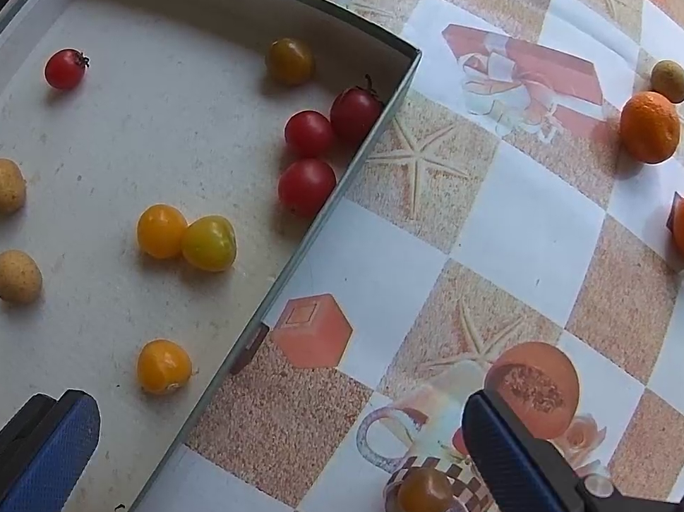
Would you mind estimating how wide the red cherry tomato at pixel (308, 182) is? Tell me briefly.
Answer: 1.9 cm or so.
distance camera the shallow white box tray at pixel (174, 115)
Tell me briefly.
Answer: Approximately 19.0 cm.
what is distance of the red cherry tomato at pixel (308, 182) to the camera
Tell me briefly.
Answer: It's 16.2 cm away.
